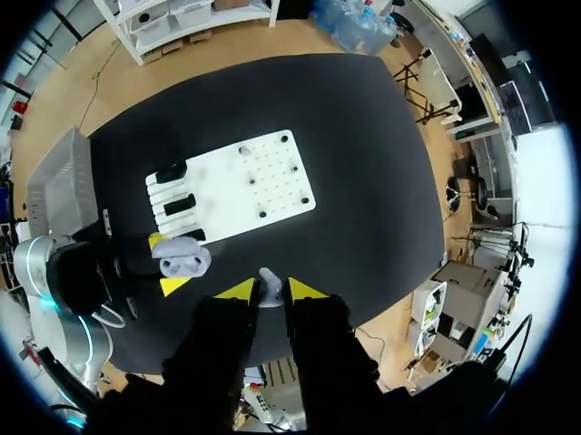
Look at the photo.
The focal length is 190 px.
**Question:** The spot at (289,87) is how far from the camera?
**Answer:** 345 mm.

**Question:** The spot at (313,255) or the spot at (162,217): which one is nearer the camera?
**Answer:** The spot at (162,217).

**Question:** What is the Euclidean distance between the spot at (254,269) and the spot at (339,55)?
**Answer:** 555 mm.

**Question:** What's the depth of the spot at (339,55) in this frame?
**Answer:** 359 mm.

